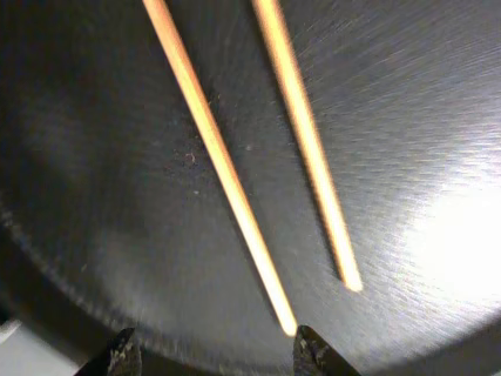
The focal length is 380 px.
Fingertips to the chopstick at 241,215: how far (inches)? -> Around 3.5 inches
